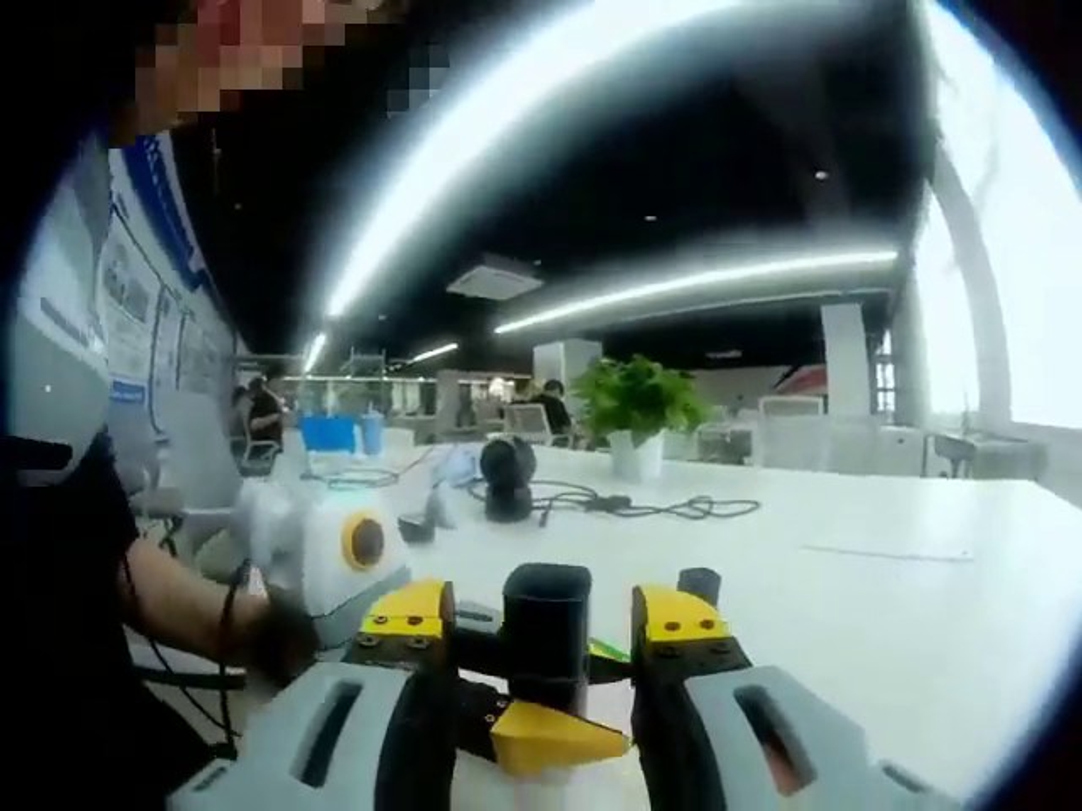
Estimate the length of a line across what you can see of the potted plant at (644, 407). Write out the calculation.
Actual size ≈ 28.2 cm
Edges: (595, 440), (690, 378)
Apparent size = sqrt((690 - 595)^2 + (440 - 378)^2) = 113 px
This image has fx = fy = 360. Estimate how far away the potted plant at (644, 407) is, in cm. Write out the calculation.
Depth = focal length * actual size / apparent size = 360 * 28.2 / 113 = 89.8 cm
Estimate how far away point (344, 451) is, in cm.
114.8
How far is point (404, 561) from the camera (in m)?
0.17
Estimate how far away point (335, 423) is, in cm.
116.5
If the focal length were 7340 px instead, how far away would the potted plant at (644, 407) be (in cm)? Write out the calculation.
Depth = focal length * actual size / apparent size = 7340 * 28.2 / 113 = 1831.8 cm
